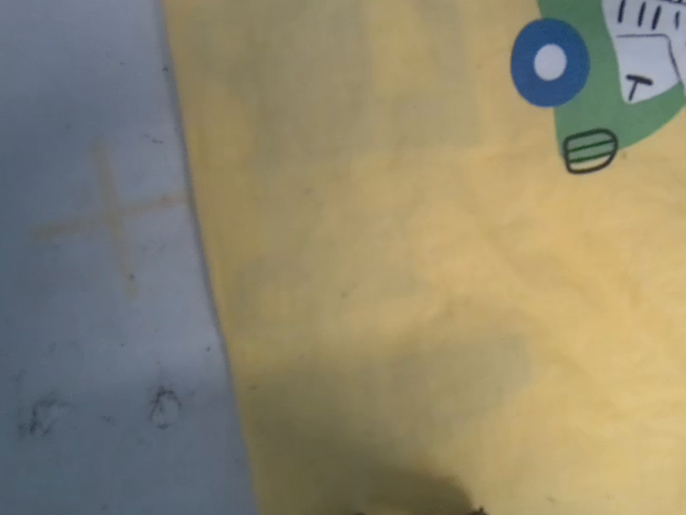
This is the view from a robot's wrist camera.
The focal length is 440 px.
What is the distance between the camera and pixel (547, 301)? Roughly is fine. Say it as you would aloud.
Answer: Nine centimetres
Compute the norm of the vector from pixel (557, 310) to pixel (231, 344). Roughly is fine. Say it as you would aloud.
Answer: Seven centimetres
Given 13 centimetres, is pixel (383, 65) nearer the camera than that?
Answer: Yes
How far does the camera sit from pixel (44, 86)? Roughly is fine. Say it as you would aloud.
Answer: Eleven centimetres
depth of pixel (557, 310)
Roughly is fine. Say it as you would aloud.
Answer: Nine centimetres
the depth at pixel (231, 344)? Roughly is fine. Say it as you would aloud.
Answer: Ten centimetres
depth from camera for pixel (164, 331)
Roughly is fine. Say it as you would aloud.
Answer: Ten centimetres
